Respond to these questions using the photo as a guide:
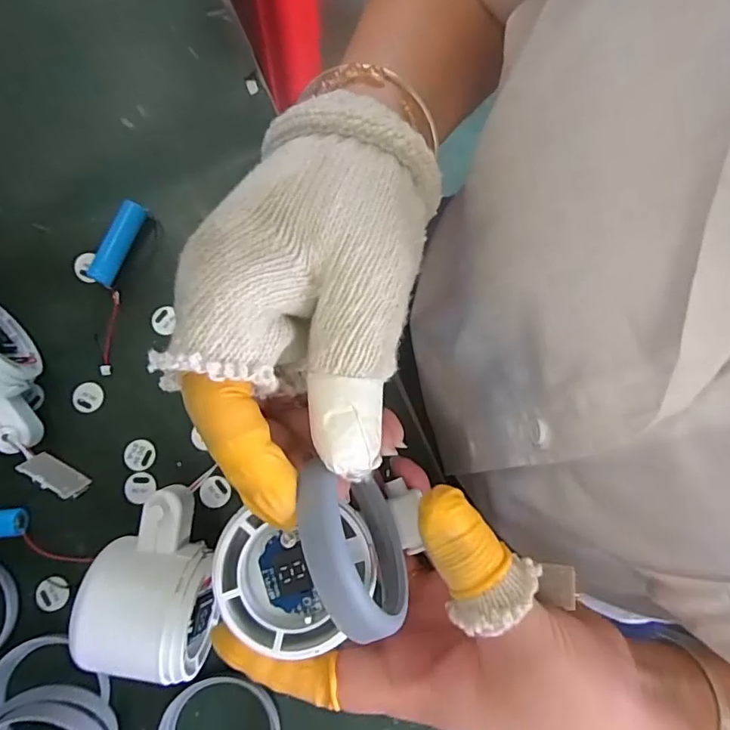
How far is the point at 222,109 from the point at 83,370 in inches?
7.11

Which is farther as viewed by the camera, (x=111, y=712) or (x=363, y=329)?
(x=111, y=712)

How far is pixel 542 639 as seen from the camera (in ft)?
0.593

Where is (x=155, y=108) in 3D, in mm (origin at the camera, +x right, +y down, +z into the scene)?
(-134, -164, 342)

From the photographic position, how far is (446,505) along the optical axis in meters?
0.181

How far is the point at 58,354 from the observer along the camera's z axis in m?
0.307

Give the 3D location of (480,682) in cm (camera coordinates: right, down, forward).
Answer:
(4.0, 11.0, 18.6)

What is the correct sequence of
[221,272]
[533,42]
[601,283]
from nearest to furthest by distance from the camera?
[221,272]
[601,283]
[533,42]

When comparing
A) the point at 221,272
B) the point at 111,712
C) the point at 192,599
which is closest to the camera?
the point at 221,272

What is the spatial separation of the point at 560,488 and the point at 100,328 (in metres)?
0.261

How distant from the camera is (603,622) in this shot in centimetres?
22.4

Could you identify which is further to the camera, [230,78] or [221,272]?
[230,78]

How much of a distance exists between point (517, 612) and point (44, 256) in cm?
31.3

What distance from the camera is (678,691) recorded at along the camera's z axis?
20.8cm

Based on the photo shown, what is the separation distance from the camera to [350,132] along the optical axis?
18.1cm

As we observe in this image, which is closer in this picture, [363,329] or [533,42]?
[363,329]

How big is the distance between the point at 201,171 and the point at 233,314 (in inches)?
8.60

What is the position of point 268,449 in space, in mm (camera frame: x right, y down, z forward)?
(-28, 24, 155)

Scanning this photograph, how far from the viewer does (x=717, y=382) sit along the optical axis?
15.6cm

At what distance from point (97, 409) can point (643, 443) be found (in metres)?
0.275

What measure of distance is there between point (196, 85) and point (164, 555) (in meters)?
0.285

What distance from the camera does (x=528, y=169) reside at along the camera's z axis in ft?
0.650

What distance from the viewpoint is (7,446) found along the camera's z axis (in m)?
0.274
